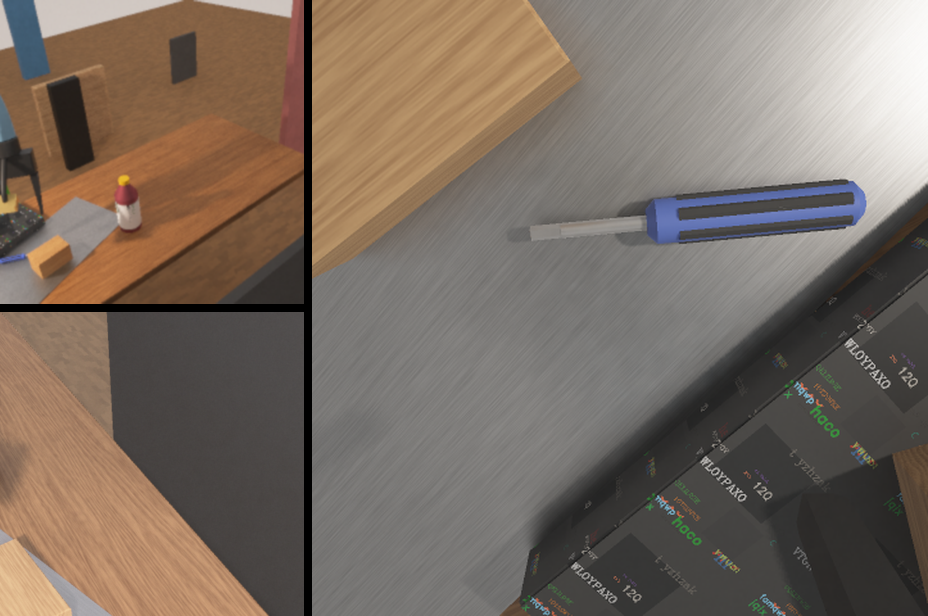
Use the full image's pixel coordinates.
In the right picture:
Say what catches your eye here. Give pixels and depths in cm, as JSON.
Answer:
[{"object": "book", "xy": [818, 427], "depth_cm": 19.7}, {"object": "screwdriver", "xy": [732, 215], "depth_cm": 19.2}, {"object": "block", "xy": [358, 117], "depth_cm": 14.5}]

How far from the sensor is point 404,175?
0.149 metres

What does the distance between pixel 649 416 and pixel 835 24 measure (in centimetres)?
14.4

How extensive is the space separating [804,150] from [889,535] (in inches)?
5.20

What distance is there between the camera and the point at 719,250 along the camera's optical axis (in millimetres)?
210

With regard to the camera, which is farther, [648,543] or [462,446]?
[462,446]

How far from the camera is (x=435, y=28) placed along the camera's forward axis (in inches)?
5.49

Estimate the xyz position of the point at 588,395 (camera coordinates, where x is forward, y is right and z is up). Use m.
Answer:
(0.225, -0.011, -0.032)

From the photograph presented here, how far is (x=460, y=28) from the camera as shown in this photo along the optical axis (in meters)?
0.140

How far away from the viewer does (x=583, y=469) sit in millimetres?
233

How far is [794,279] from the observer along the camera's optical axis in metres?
0.213

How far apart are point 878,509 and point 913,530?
0.013 m

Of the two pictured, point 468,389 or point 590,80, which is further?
point 468,389

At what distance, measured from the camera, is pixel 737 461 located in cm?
20.0

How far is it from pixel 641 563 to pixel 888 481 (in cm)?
8.7

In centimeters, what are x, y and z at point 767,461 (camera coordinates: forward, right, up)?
(20.0, 4.8, -5.0)

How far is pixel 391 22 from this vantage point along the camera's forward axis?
13.9 cm
